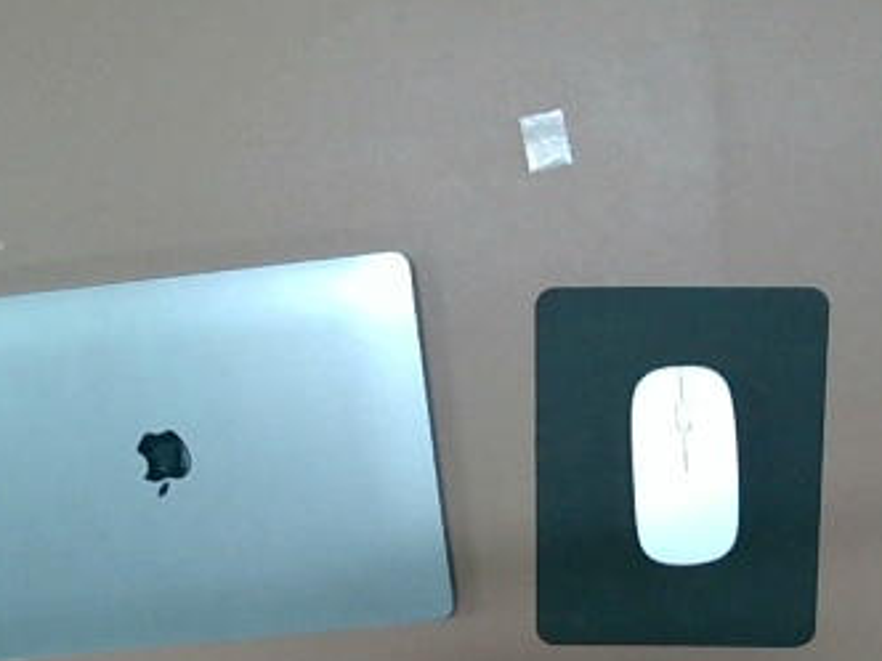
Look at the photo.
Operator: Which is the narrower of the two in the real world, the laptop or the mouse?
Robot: The mouse
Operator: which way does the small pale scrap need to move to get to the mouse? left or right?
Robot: Right
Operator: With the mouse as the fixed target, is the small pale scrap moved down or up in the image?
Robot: Down
